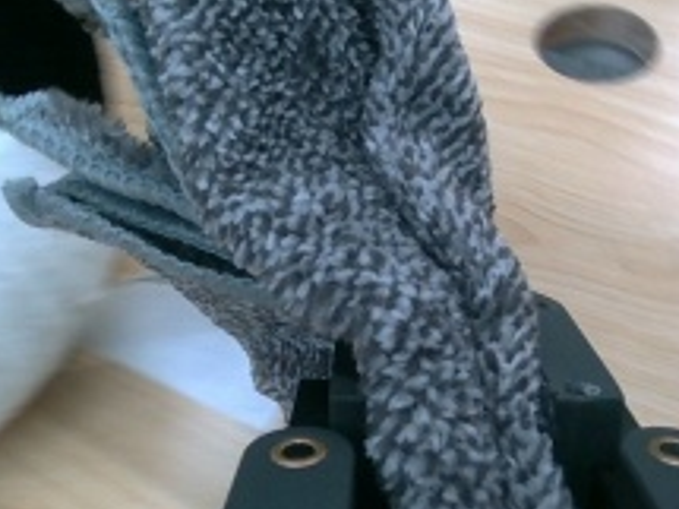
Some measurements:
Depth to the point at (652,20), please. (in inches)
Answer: 11 inches.
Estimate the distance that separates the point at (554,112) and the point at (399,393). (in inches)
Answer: 8 inches.
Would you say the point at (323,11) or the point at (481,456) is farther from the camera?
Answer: The point at (323,11).
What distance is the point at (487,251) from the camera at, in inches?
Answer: 3 inches.
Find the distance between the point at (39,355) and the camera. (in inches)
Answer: 8 inches.
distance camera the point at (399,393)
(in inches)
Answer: 3 inches.
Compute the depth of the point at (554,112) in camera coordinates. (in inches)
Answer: 10 inches.
